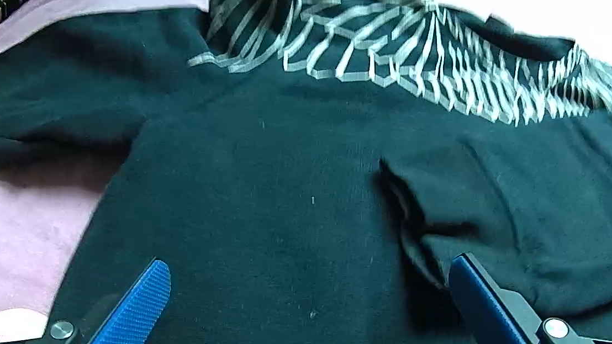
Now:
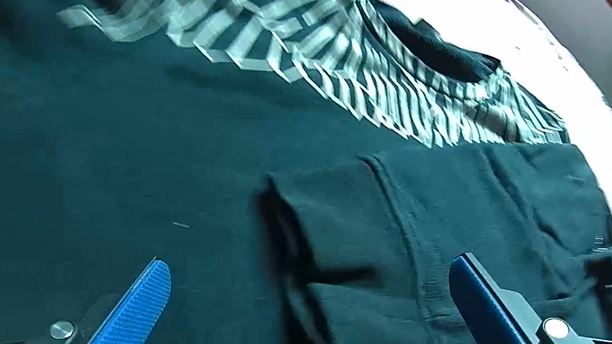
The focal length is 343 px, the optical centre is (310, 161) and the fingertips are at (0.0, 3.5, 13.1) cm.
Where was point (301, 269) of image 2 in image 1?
[415, 227]
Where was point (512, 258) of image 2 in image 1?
[609, 217]
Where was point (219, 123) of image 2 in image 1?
[332, 124]
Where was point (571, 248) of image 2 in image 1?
out of view
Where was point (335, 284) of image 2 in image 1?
[445, 238]
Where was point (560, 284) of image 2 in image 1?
out of view
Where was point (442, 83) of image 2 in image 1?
[522, 69]
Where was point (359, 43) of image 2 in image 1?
[442, 46]
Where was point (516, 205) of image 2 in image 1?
[608, 167]
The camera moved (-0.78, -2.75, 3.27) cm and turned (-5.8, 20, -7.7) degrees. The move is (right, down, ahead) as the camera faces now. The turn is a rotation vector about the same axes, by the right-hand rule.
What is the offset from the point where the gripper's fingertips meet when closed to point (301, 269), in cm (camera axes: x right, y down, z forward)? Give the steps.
Match in image 1: (415, 227)
Lens distortion: small
With the camera's turn undone = (415, 227) rotated by (5.8, -20, 7.7) degrees = (285, 194)
Parallax in y = 194 - 269 = -75 px
Pixels from centre = 194 - 161 = 33 px
Depth = (focal length × move down - pixels from centre × move ahead) / parallax = (343 × (-2.75) - 33 × 3.27) / (-75) = (-943.25 - 107.91) / (-75) = -1051.16 / (-75) = 14.0 cm
Right of the camera = (x - centre x) × depth / focal length = (301 - 310) × 14.0 / 343 = -0.4 cm
Down from the camera = (y - centre y) × depth / focal length = (269 - 161) × 14.0 / 343 = 4.4 cm
From the fingertips = (right, down, depth) - fingertips = (-0.4, 4.4, 14.0) - (0.0, 3.5, 13.1) = (-0.4, 0.9, 0.9) cm
Between the fingers? maybe
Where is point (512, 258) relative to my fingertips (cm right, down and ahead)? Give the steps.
Match in image 1: (609, 217)
Lens distortion: too large to triangulate
Depth ≈ 20.9 cm
Right of the camera ≈ 14.6 cm
Down from the camera ≈ 7.0 cm
From the fingertips = (right, down, depth) - fingertips = (14.6, 7.0, 20.9) - (0.0, 3.5, 13.1) = (14.6, 3.5, 7.8) cm
Between the fingers? no
